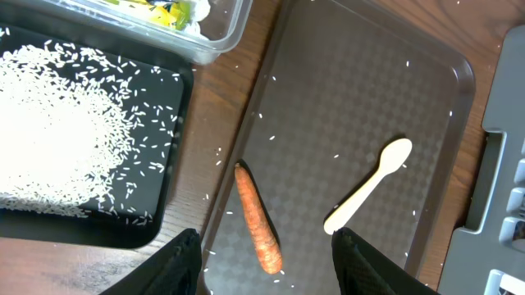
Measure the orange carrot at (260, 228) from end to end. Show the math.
True size ≈ 12.6 cm
Opposite edges: (240, 165), (275, 273)
Size in the image = √((275 - 240)² + (273 - 165)²) = 114 px
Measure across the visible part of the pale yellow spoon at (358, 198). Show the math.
True size ≈ 16.5 cm
Opposite edges: (330, 233), (407, 139)
Size in the image = √((407 - 330)² + (233 - 139)²) = 122 px
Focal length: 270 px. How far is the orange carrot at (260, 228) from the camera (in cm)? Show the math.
Distance = focal length · true size / size in the image = 270 · 12.6 / 114 = 29.8 cm
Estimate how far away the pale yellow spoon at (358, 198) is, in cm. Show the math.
Distance = focal length · true size / size in the image = 270 · 16.5 / 122 = 36.5 cm
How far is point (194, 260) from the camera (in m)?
0.088
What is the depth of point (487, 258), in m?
0.348
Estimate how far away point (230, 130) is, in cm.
30.1
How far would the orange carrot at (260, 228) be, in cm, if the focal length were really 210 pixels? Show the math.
Distance = focal length · true size / size in the image = 210 · 12.6 / 114 = 23.2 cm
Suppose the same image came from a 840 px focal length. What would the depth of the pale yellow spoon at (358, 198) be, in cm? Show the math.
Distance = focal length · true size / size in the image = 840 · 16.5 / 122 = 113.6 cm
